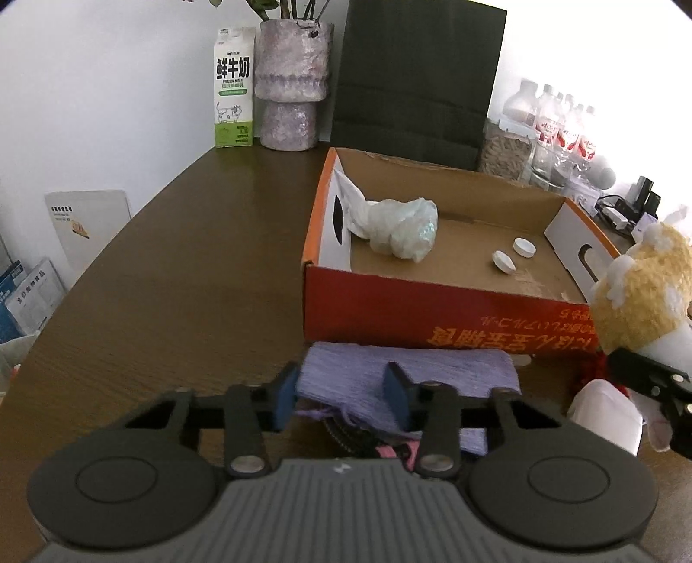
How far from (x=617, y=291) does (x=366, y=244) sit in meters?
0.239

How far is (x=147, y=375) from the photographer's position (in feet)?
0.642

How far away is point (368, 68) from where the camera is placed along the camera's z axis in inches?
16.87

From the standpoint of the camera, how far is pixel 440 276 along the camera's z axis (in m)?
0.304

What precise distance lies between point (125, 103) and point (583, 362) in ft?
3.193

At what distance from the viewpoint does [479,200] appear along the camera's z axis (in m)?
0.379

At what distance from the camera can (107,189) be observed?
714 millimetres

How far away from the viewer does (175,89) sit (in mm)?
543

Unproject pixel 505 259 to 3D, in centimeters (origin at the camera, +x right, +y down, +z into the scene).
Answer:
(17.8, -3.4, 31.9)

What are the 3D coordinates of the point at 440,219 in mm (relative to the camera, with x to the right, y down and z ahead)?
(124, -90, 391)

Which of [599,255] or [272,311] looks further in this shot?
[599,255]

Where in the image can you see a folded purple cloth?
(433, 368)

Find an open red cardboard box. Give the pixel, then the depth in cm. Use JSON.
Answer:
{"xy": [433, 312], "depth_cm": 19.9}

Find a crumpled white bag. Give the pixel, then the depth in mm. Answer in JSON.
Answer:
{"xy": [402, 230], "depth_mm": 280}

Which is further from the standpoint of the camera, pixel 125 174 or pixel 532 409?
pixel 125 174

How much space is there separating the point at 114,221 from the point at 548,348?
1056 millimetres

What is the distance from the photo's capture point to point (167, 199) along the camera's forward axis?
378mm

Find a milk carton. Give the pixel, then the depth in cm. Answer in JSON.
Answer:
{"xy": [234, 87], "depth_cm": 46.8}

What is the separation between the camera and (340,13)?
0.429m

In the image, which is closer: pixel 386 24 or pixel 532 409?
pixel 532 409

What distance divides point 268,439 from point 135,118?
0.796 meters
